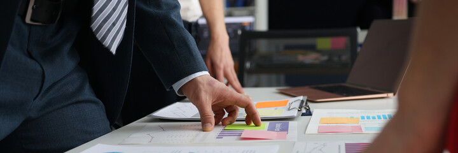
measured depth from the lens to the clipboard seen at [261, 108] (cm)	127.2
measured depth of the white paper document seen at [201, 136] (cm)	102.3
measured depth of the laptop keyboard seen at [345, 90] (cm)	147.2
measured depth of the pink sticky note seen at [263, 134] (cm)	100.0
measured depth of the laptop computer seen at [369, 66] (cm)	156.1
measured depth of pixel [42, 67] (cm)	108.6
